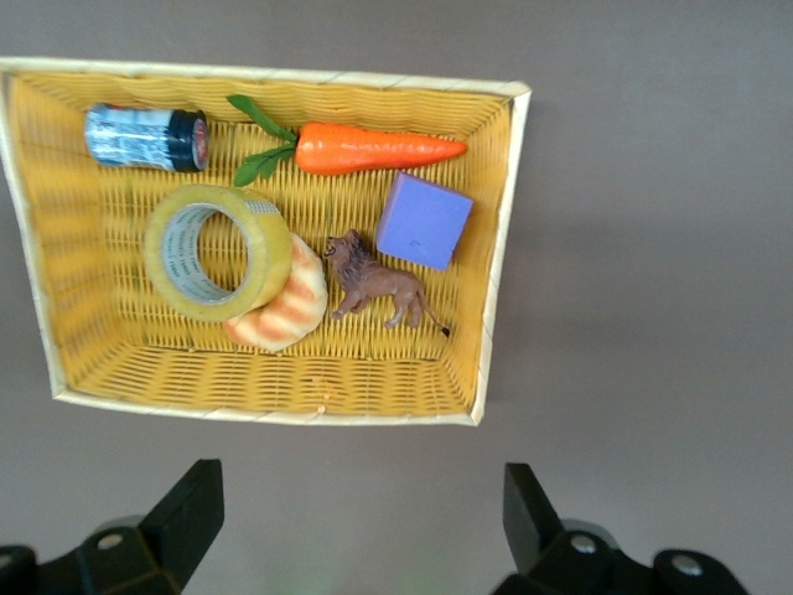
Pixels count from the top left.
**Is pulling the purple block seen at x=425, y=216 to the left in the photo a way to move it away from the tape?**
No

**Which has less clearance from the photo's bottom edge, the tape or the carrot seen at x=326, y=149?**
The tape

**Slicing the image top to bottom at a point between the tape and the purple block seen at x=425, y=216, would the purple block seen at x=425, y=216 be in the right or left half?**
Right

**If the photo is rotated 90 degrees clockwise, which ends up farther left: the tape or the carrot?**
The tape

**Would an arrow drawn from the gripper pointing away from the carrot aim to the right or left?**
Right

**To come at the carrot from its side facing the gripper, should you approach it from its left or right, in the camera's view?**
Right

